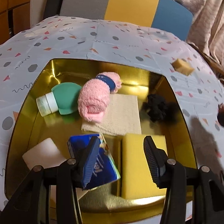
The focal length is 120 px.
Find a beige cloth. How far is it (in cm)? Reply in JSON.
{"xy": [121, 115], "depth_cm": 21.2}
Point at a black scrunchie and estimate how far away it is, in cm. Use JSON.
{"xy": [156, 107], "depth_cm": 23.8}
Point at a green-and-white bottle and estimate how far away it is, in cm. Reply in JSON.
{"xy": [57, 101], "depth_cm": 17.7}
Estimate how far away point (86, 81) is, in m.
0.264
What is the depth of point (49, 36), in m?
0.369
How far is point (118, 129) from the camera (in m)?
0.195
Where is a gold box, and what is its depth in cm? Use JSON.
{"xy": [181, 136], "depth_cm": 20.0}
